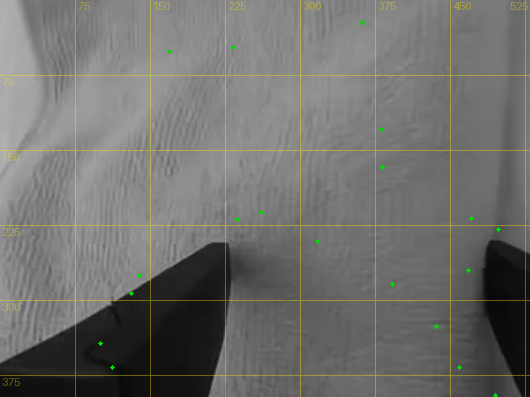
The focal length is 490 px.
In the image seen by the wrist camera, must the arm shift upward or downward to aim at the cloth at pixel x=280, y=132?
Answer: Up
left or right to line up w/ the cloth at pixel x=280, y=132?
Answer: Left
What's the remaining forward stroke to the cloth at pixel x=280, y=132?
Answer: 3.4 cm
